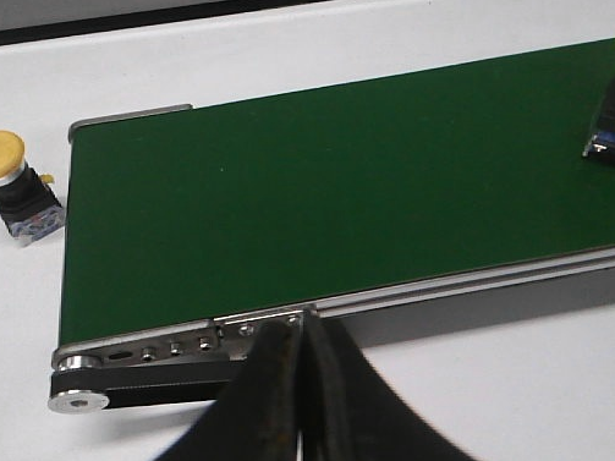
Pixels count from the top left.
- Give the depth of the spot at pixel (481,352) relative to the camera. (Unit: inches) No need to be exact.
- 14 in.
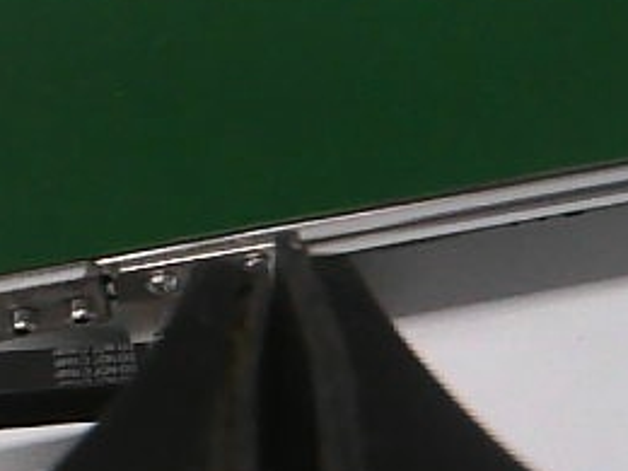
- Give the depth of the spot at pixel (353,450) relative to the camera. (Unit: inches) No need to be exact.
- 3 in.
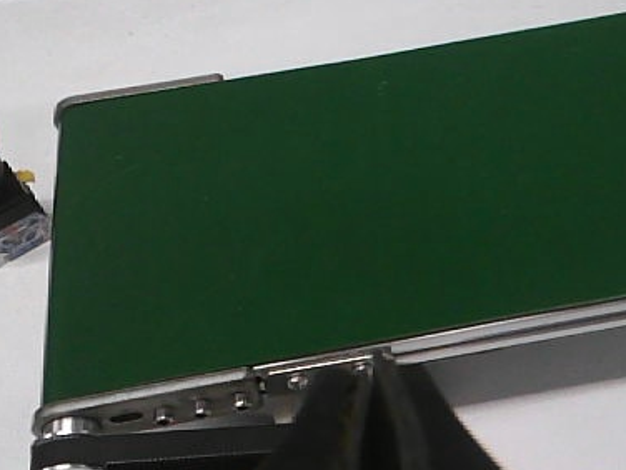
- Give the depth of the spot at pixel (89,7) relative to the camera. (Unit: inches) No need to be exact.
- 21 in.
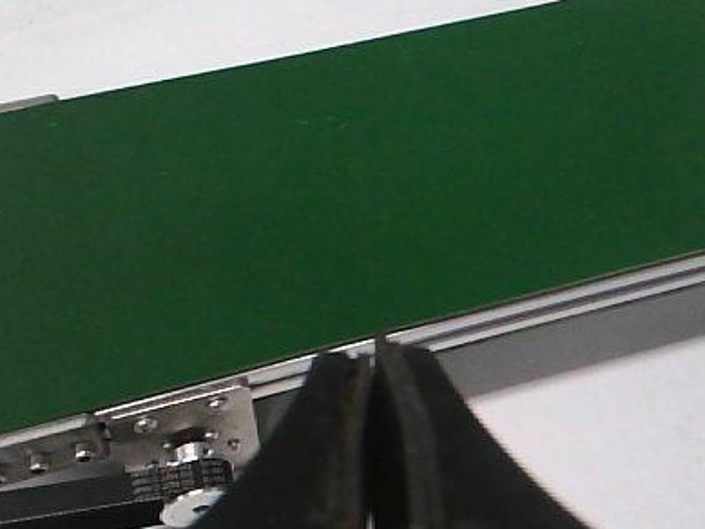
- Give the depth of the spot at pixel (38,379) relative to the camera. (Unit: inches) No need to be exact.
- 12 in.
